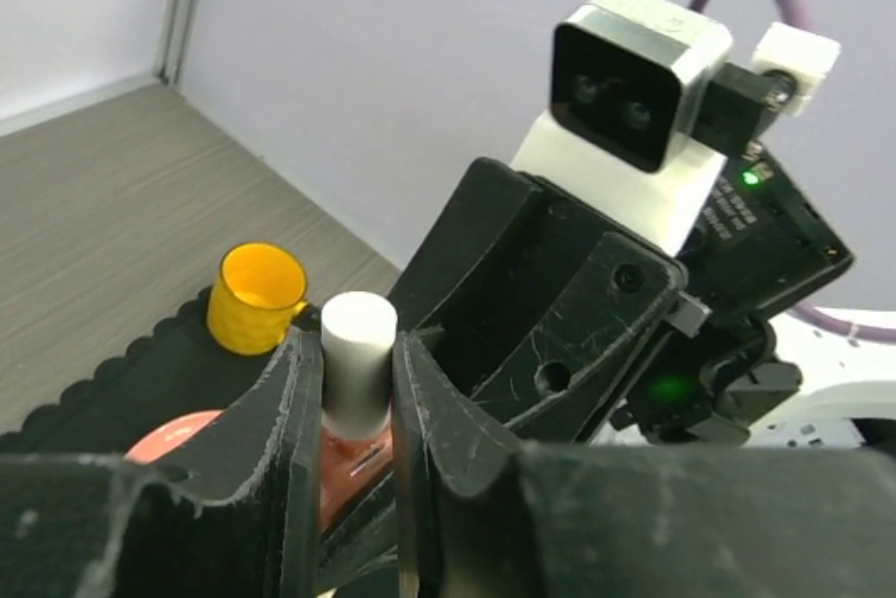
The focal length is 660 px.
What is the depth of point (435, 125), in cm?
79.7
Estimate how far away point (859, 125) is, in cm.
57.6
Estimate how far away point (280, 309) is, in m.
0.638
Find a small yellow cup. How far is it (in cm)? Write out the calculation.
Position in the image: (260, 288)
Endpoints: (240, 352), (275, 247)
Span in the image = √((275 - 240)² + (352 - 247)²) = 111 px
Real span ≈ 11.3 cm
Distance from the camera = focal length · real span / span in the image = 660 · 11.3 / 111 = 67.2 cm
